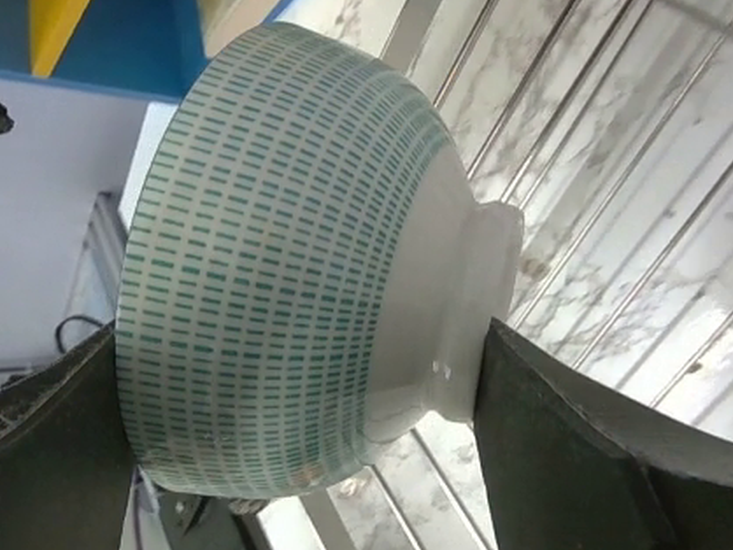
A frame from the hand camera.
Relative to the camera, is the surface at (x=577, y=225) farther off than the surface at (x=209, y=519)?
A) Yes
B) No
Answer: B
distance camera the surface at (x=190, y=401)
A) 118 mm
B) 71 mm
Answer: A
I'm wondering how far the surface at (x=209, y=519) is from the surface at (x=577, y=225).
A) 407 mm
B) 132 mm
C) 75 mm
D) 232 mm
Answer: A
Which of the surface at (x=146, y=141) and the surface at (x=281, y=458) is at the front, depth-wise?
A) the surface at (x=281, y=458)
B) the surface at (x=146, y=141)
Answer: A
Please report the distance between the lens and the surface at (x=190, y=174).
A) 239 mm
B) 1064 mm
C) 113 mm
D) 505 mm
Answer: C
camera to the surface at (x=577, y=163) distance pls
A) 1412 mm
B) 659 mm
C) 307 mm
Answer: C
